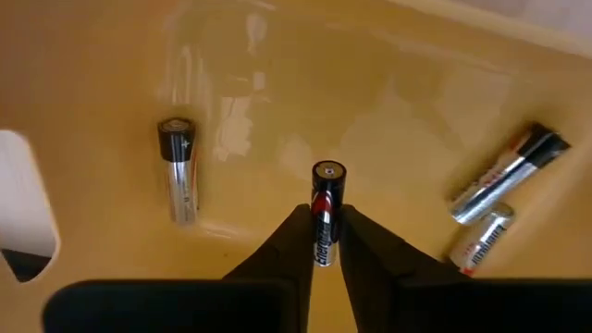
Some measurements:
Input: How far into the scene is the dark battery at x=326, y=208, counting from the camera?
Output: 9.2 centimeters
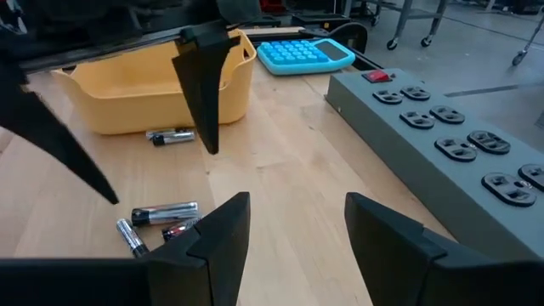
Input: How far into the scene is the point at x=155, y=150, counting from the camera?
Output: 28.3 centimeters
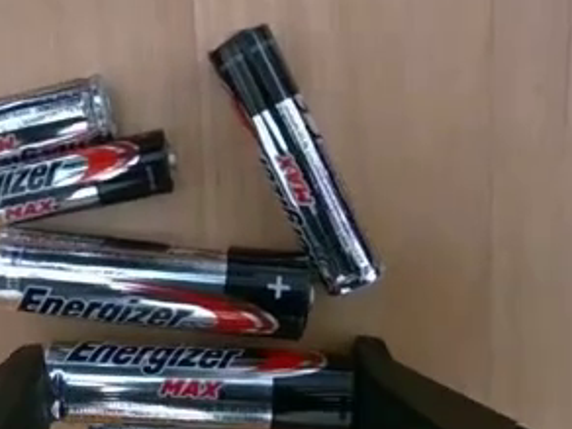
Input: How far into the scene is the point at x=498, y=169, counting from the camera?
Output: 9.6 centimeters
